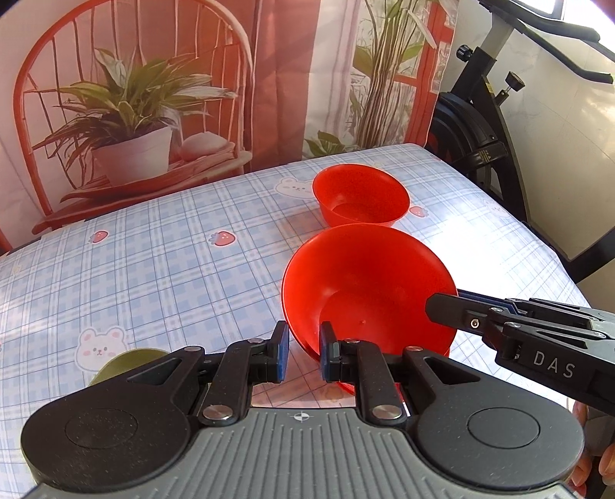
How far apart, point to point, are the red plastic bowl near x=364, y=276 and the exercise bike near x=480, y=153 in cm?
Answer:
70.8 cm
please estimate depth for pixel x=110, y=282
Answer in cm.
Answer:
28.1 cm
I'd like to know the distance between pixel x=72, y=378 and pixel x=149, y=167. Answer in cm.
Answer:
36.7 cm
